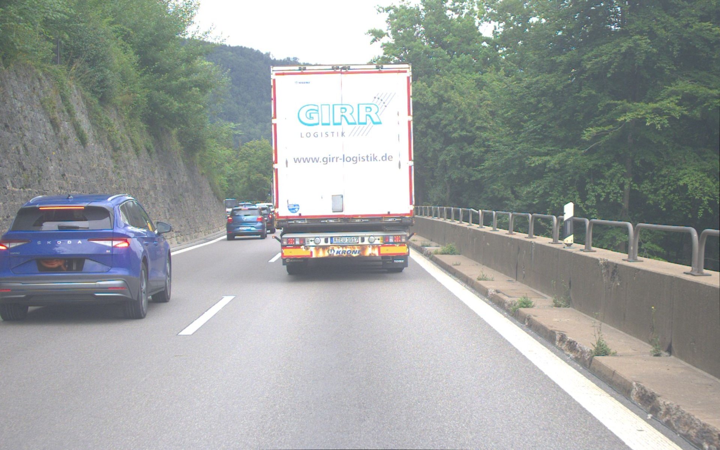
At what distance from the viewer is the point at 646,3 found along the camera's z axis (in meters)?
61.2

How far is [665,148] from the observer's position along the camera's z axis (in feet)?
184

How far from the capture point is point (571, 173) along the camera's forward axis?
5508cm

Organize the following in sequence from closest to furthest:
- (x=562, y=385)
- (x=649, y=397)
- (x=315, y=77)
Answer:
(x=649, y=397), (x=562, y=385), (x=315, y=77)

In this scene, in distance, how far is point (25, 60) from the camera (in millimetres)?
29897

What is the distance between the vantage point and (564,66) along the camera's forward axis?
190 feet

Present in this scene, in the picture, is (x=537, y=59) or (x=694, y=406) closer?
(x=694, y=406)

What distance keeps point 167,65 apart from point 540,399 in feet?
136

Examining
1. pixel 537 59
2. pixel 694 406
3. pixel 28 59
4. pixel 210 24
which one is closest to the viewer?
pixel 694 406

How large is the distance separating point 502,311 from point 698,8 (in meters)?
40.0

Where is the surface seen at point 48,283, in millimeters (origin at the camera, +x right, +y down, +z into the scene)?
(-3518, 710, 14638)

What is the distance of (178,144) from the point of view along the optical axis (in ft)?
178

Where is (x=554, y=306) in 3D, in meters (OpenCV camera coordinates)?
(2.46, 1.07, 16.04)

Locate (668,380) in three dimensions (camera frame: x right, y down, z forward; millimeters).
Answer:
(2408, 1226, 9940)

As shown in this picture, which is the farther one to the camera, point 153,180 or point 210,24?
point 210,24

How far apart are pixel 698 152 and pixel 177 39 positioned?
2272cm

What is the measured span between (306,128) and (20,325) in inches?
322

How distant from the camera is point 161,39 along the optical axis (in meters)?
48.6

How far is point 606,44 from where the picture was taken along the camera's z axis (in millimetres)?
54751

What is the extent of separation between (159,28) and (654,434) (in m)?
42.8

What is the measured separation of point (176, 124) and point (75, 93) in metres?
21.4

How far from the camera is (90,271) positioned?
48.5 ft

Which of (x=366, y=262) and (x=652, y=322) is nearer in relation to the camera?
(x=652, y=322)
